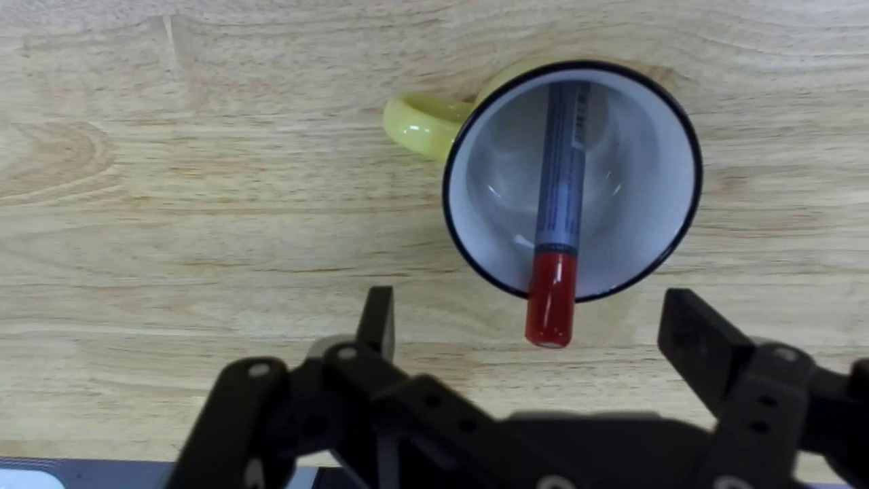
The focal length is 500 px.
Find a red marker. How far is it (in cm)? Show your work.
Pixel: (559, 210)
Opposite edges: (537, 214), (580, 217)
Size in the image = √((580 − 537)² + (217 − 214)²) = 43 px
Real size ≈ 1.7 cm
Distance from the camera = focal length × real size / size in the image = 500 × 1.7 / 43 = 19.8 cm
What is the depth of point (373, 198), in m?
0.289
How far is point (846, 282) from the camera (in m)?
0.287
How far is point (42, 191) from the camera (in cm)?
30.7
